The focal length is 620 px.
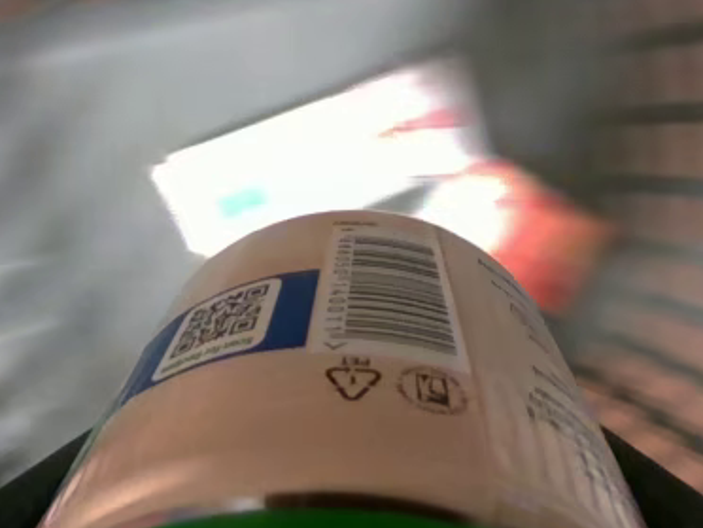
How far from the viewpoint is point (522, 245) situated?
333mm

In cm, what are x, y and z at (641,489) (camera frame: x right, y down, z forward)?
(3.4, 2.7, 7.4)

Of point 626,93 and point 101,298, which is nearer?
point 101,298

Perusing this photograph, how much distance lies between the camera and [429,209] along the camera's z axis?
1.039ft

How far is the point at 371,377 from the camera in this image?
0.207ft

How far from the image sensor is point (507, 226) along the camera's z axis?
0.329 meters

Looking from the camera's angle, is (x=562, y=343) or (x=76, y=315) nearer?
(x=76, y=315)

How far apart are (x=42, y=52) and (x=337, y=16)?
0.132 metres

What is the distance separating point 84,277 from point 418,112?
17.8cm

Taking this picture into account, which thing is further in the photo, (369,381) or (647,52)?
(647,52)

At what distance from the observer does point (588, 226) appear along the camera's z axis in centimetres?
34.2

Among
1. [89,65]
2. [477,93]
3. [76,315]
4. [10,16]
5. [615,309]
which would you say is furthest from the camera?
[615,309]

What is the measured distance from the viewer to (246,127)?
0.285 m

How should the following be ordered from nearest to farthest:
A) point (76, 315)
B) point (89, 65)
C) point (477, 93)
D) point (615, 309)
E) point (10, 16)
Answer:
point (10, 16) < point (89, 65) < point (76, 315) < point (477, 93) < point (615, 309)

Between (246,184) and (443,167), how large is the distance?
10.0 centimetres

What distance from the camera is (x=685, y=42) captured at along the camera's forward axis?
0.896 ft

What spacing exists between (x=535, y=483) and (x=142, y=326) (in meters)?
0.261

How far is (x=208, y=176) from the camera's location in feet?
0.935

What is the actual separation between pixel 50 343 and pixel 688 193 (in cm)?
31.0

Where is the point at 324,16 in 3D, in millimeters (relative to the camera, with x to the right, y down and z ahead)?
(-13, -116, 284)

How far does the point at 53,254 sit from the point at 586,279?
277 mm

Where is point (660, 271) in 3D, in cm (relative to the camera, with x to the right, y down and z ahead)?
(16.2, 0.4, 32.4)

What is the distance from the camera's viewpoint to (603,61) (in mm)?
318
